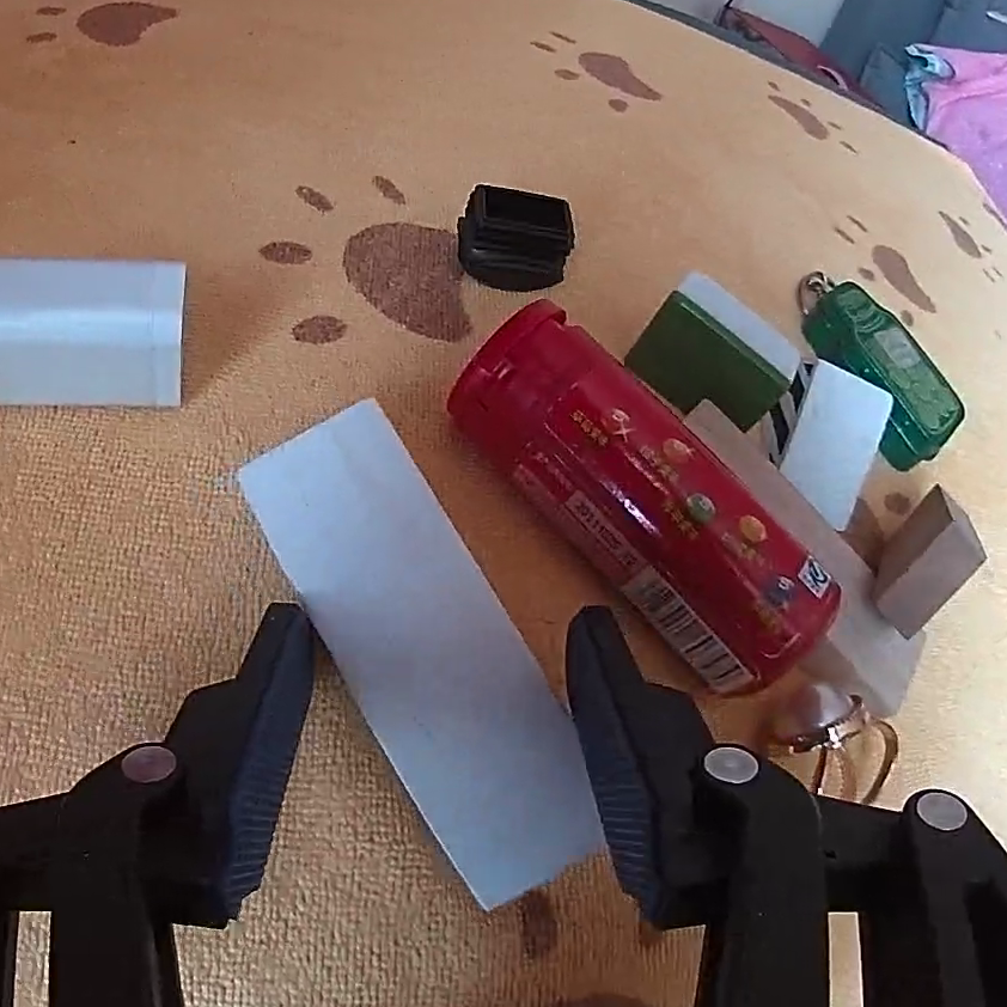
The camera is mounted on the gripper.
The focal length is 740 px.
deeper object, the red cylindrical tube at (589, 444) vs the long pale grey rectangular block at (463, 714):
The red cylindrical tube.
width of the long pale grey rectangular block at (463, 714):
3.0 centimetres.
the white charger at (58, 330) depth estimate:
12.4 centimetres.
